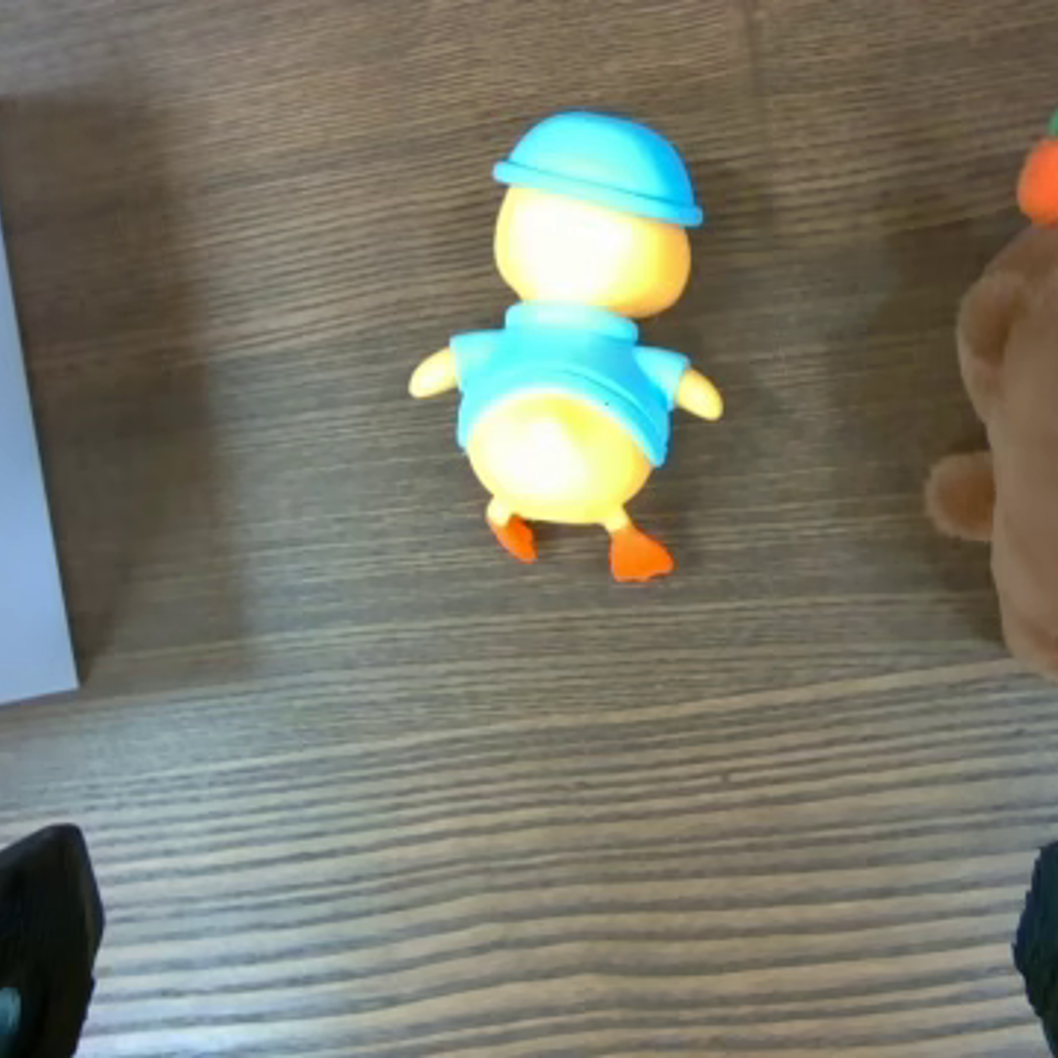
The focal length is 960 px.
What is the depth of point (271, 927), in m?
0.27
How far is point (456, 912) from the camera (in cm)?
26.8
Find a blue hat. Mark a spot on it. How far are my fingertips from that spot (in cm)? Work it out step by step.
Where the fingertips would meet: at (574, 876), depth ≈ 9.5 cm
Blue hat: at (589, 157), depth ≈ 22.9 cm
Forward = object depth - fingertip depth = 22.9 - 9.5 = 13.4 cm
Right of the fingertips ≈ 0.3 cm
Down from the fingertips ≈ -12.4 cm
Straight-line distance = √(forward² + right² + down²) = √(13.4² + 0.3² + (-12.4)²) = 18.3 cm
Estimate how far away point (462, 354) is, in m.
0.24
